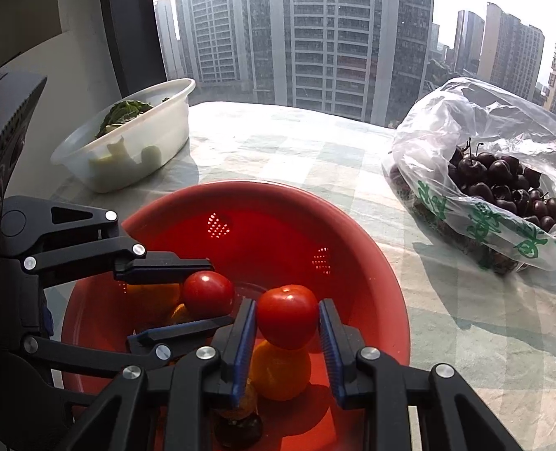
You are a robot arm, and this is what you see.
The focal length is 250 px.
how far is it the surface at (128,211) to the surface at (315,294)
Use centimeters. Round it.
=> The distance is about 22 centimeters.
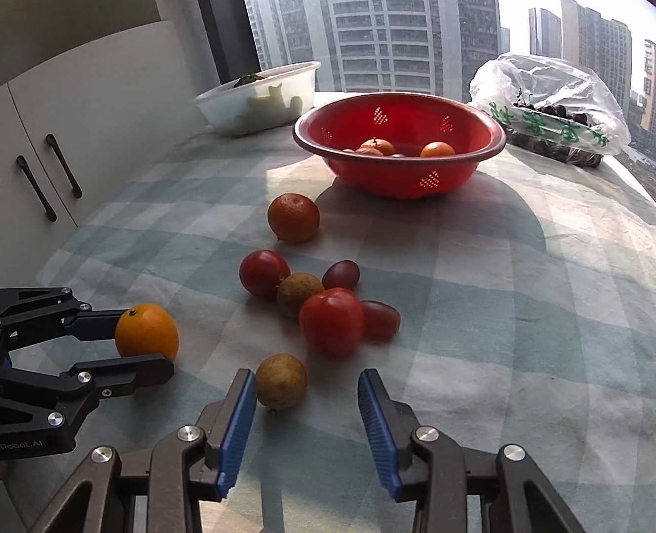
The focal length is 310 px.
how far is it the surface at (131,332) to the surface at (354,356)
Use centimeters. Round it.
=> The distance is about 12 centimeters.
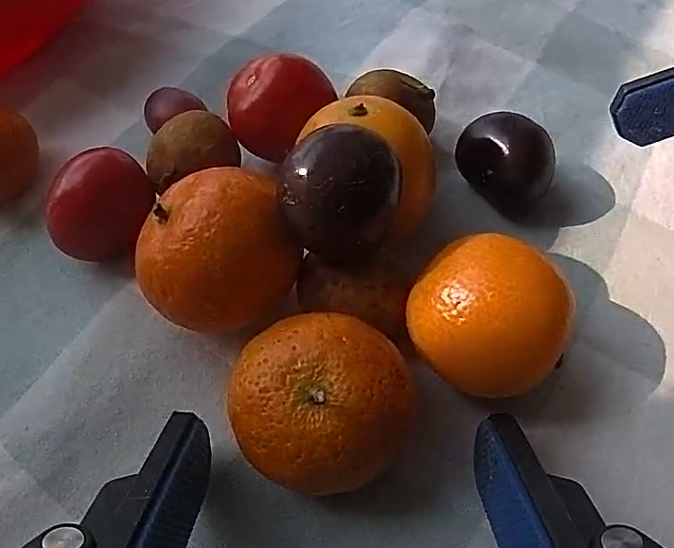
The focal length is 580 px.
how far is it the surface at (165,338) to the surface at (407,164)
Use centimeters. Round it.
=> The distance is about 7 centimeters.
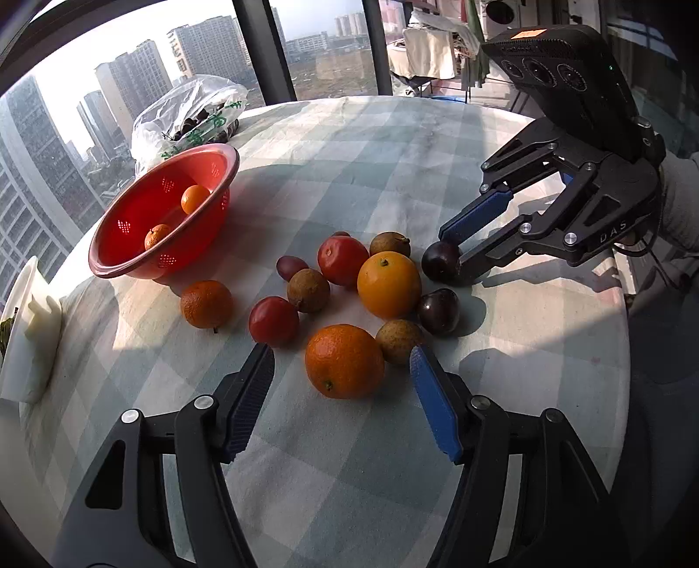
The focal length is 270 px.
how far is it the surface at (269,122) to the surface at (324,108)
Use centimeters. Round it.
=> The distance is about 10 centimeters.
